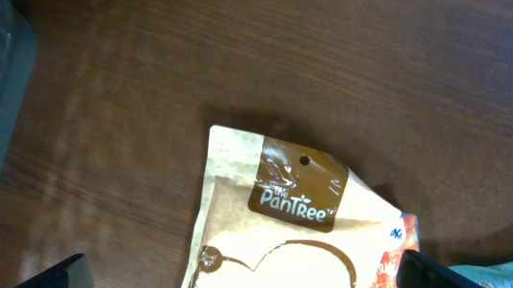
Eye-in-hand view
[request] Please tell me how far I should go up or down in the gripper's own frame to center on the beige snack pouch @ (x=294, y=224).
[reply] Down by 8.1 cm.
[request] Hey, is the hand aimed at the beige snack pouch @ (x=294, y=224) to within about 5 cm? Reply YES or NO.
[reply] NO.
